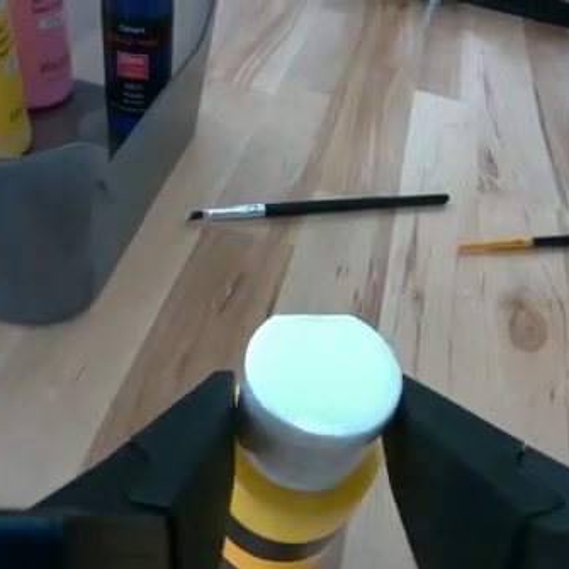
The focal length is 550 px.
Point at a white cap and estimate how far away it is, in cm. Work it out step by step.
Pixel: (323, 379)
Edge pixels: (321, 316), (321, 490)
Apparent span = 490 - 316 = 174 px
True span ~ 3.3 cm
Distance from the camera = focal length * true span / apparent span = 550 * 3.3 / 174 = 10.4 cm
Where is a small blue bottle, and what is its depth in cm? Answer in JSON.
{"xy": [129, 36], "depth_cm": 25.6}
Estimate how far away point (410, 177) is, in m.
0.313
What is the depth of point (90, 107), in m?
0.312
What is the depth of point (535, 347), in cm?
24.0
